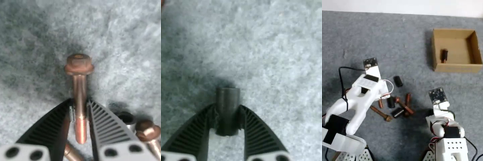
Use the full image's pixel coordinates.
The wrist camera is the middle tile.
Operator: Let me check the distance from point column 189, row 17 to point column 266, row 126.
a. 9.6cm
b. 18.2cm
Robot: a
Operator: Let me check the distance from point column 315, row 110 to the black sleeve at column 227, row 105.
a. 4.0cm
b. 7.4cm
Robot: b
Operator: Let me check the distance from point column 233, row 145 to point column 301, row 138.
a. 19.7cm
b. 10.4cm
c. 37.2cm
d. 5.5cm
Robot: d
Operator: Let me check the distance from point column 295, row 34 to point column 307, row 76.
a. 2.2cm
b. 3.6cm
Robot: b
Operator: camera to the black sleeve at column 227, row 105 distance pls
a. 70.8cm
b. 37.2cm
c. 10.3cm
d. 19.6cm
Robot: c
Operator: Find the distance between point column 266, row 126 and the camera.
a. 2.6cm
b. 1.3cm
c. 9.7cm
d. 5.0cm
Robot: c
